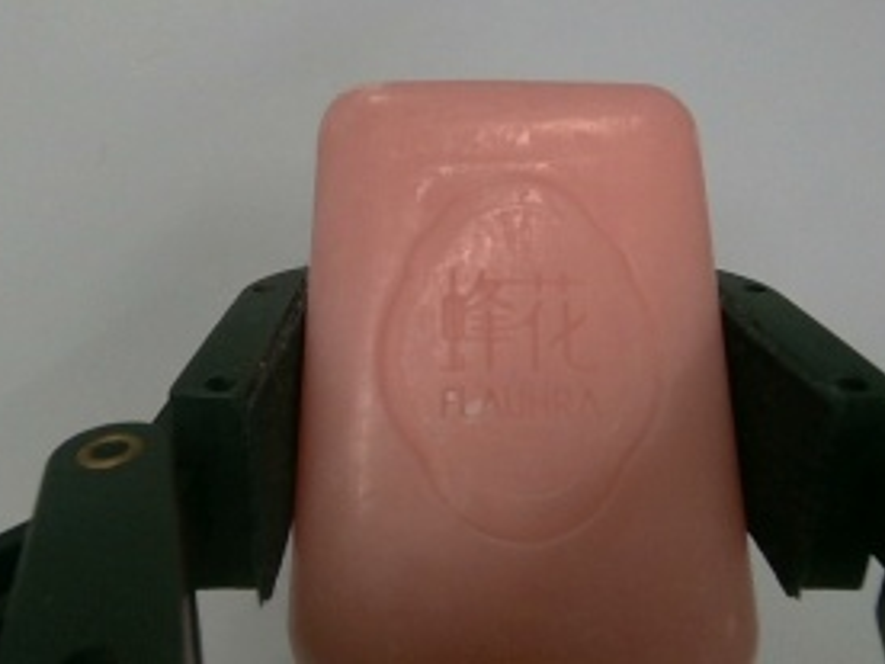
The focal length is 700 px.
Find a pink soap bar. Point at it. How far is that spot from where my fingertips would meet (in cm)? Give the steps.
Where the fingertips would meet: pixel (486, 325), depth ≈ 11.4 cm
Pink soap bar: pixel (517, 511), depth ≈ 7.0 cm
Ahead = object depth - fingertip depth = 7.0 - 11.4 = -4.4 cm
Right of the fingertips ≈ 0.0 cm
Down from the fingertips ≈ 1.6 cm
Total distance = sqrt(ahead^2 + right^2 + down^2) = sqrt((-4.4)^2 + 0.0^2 + 1.6^2) = 4.7 cm
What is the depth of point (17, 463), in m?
0.152
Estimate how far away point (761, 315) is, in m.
0.081
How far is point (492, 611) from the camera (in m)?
0.068
